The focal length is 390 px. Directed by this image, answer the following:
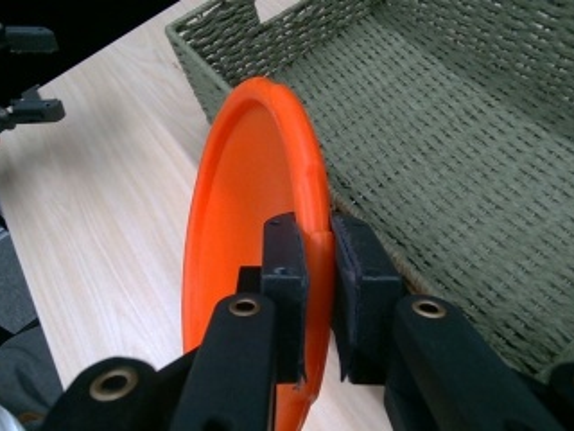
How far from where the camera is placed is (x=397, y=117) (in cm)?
39.1

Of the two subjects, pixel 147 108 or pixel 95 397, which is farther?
pixel 147 108

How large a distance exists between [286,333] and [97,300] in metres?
0.343

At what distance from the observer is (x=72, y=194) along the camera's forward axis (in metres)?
0.430

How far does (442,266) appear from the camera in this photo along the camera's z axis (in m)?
0.316

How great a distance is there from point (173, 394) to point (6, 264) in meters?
1.563

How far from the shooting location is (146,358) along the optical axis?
32.8 cm

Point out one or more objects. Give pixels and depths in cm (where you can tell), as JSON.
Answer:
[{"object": "orange plate", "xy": [253, 198]}, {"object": "woven basket", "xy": [469, 153], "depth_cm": 35.9}]

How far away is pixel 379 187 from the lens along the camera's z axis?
0.360m

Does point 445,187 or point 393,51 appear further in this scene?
point 393,51

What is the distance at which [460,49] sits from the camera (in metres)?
0.415

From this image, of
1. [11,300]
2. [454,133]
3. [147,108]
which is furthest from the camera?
[11,300]

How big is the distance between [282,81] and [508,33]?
223 mm

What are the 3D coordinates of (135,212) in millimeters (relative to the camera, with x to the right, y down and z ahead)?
(-158, -3, 401)

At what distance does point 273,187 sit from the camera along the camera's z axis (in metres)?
0.179

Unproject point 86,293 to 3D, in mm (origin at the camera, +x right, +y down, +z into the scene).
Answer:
(-193, 75, 368)

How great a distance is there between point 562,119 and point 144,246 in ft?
1.336

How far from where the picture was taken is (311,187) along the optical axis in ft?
0.308
